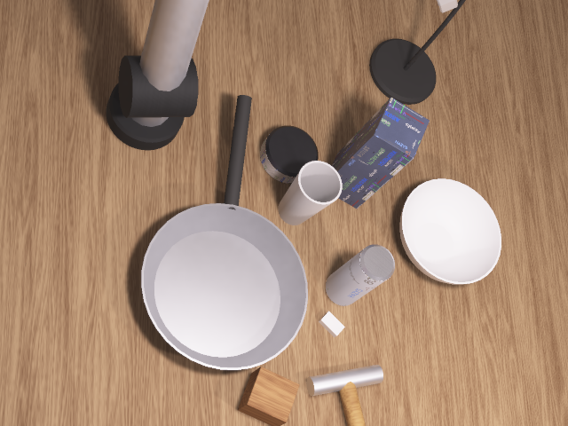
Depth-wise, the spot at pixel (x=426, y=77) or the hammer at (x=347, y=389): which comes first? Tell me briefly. Looks like the hammer at (x=347, y=389).
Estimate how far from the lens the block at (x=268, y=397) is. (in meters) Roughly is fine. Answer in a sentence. It's about 1.3 m away.
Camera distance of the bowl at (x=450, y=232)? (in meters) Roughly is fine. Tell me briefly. About 1.6 m.
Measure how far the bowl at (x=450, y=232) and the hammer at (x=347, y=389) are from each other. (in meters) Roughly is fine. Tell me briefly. 0.3 m
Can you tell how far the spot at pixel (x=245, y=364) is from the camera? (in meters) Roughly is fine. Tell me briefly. About 1.3 m from the camera.
